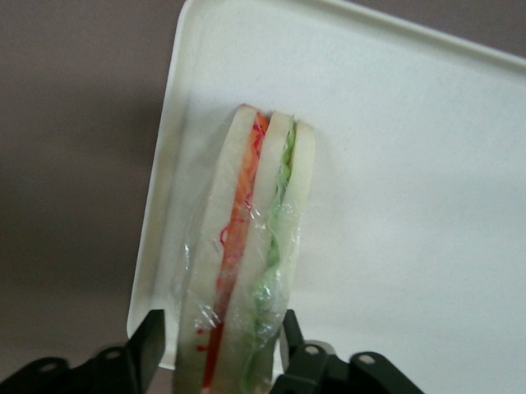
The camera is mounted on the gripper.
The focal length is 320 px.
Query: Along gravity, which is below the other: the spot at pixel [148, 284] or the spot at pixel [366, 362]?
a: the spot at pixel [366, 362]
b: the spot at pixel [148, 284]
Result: b
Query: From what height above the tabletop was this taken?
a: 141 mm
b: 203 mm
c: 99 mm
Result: b
